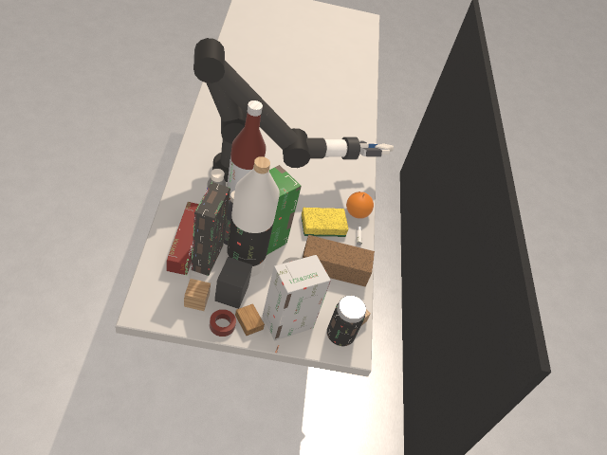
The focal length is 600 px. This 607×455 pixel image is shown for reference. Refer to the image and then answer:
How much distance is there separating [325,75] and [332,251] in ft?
2.47

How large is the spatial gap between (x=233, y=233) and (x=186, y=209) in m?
0.19

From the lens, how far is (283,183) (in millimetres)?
1260

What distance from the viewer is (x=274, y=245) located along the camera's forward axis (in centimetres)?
137.5

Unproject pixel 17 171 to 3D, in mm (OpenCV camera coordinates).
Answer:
(-1122, -222, 2364)

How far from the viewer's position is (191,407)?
73.83 inches

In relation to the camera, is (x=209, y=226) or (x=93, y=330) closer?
(x=209, y=226)

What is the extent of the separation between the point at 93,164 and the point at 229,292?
4.798 feet

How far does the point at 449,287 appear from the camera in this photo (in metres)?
1.78

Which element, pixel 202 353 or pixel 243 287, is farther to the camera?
pixel 202 353

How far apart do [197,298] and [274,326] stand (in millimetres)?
167

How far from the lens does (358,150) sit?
1.46 m

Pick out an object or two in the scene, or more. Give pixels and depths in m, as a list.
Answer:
- jar (346,320): 1.186 m
- box (295,297): 1.132 m
- block (196,295): 1.226 m
- bottle (253,216): 1.175 m

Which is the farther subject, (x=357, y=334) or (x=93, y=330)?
(x=93, y=330)

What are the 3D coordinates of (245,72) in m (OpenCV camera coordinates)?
(-0.176, -0.469, 1.816)

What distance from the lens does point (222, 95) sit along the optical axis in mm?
1319

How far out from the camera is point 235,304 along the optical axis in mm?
1264

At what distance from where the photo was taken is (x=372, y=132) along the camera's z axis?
1740 millimetres
